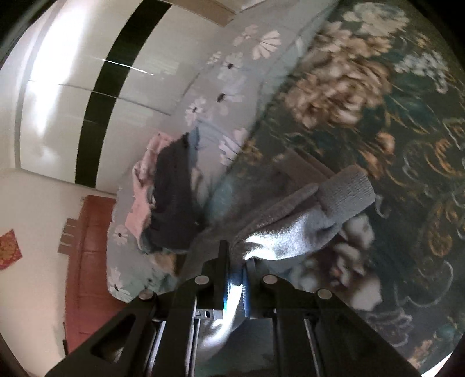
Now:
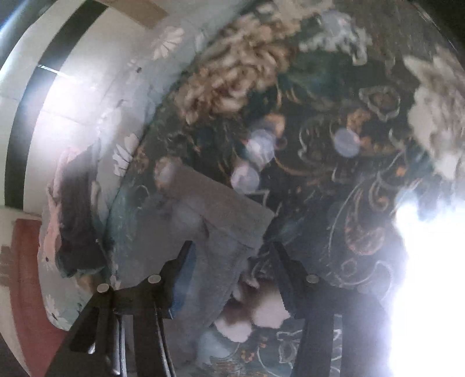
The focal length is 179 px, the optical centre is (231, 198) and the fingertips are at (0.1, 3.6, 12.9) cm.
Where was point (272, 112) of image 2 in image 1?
[383, 130]
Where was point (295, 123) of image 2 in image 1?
[401, 143]
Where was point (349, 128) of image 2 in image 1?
[437, 153]
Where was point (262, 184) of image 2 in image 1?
[378, 191]
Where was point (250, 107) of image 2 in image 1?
[364, 122]
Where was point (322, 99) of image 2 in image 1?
[419, 123]
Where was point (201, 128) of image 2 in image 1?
[321, 133]
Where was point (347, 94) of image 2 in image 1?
[436, 122]
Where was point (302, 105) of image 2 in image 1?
[405, 127]
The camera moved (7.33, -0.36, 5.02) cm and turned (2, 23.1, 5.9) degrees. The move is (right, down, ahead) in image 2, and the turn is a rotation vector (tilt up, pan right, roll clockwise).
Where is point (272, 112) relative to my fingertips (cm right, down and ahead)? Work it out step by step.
Match in image 1: (383, 130)
Lens distortion: too large to triangulate
Depth by eye ~ 20.0 cm
Right of the camera ~ 5.0 cm
Down from the camera ~ -10.8 cm
Offset = (right, down, depth) - fingertips = (5.0, -10.8, 20.0) - (0.1, 3.6, 12.9) = (4.9, -14.4, 7.1) cm
Between the fingers? no
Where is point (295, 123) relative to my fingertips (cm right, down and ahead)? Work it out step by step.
Match in image 1: (401, 143)
Lens distortion: too large to triangulate
Depth by eye ~ 18.2 cm
Right of the camera ~ 7.2 cm
Down from the camera ~ -8.6 cm
Offset = (right, down, depth) - fingertips = (7.2, -8.6, 18.2) - (0.1, 3.6, 12.9) = (7.1, -12.2, 5.3) cm
Between the fingers? no
